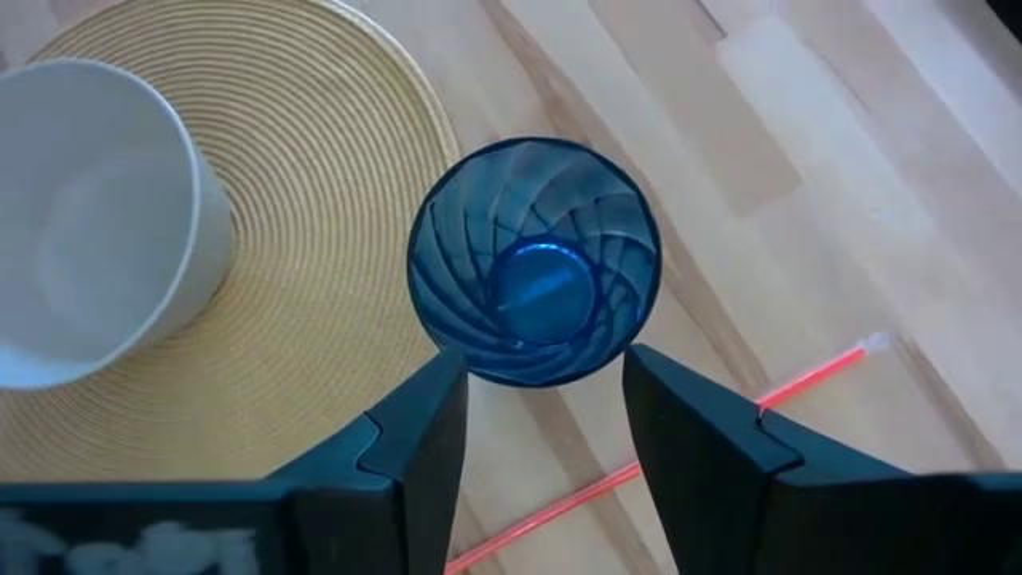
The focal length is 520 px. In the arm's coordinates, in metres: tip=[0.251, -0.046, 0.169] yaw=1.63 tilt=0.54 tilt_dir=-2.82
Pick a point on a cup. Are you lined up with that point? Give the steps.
Cup: pixel (115, 206)
Where the gripper would land: (570, 372)
Error right in the image ≈ -0.288 m
Error up in the image ≈ 0.102 m
Image right, in the arm's axes = (cos(yaw), sin(yaw)) = (cos(1.63), sin(1.63)) = (-0.059, 0.998)
Image up, in the arm's axes = (-sin(yaw), cos(yaw)) = (-0.998, -0.059)
Move = error right × image right + error up × image up = -0.288 × (-0.059, 0.998) + 0.102 × (-0.998, -0.059) = (-0.085, -0.293) m
New position = tip + move = (0.251, -0.046) + (-0.085, -0.293) = (0.166, -0.339) m
Length of the move = √((-0.085)² + (-0.293)²) = 0.305 m
Lined up (within 0.02 m)? 0.305 ≥ 0.02, so no
